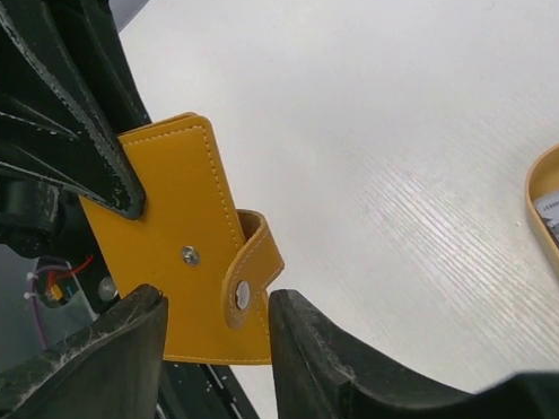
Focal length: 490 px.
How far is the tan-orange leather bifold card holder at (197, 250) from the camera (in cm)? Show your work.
Physical size: about 10.1 cm
Edge pixels: (140, 129), (236, 364)
Apparent size = sqrt((236 - 140)^2 + (364 - 129)^2) = 254 px
Distance = focal length * physical size / apparent size = 490 * 10.1 / 254 = 19.5 cm
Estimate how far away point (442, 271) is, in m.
0.40
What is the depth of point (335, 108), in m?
0.49
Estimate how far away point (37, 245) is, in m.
0.51
